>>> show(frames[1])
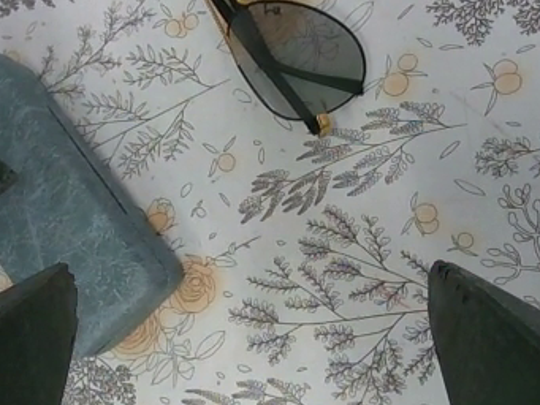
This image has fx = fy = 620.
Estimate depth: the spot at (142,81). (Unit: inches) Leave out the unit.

12.9

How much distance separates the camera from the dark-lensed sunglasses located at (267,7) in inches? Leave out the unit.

11.6

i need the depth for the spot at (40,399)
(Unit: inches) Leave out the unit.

4.8

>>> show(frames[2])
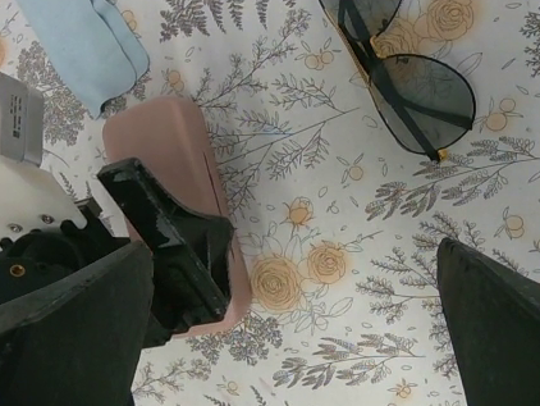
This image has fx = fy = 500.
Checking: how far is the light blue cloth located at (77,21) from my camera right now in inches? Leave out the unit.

15.4

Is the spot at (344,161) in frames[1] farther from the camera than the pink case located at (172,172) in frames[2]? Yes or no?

no

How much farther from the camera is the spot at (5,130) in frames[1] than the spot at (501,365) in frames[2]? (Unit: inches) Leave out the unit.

8.3

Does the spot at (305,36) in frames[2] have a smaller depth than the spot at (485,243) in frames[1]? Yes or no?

no

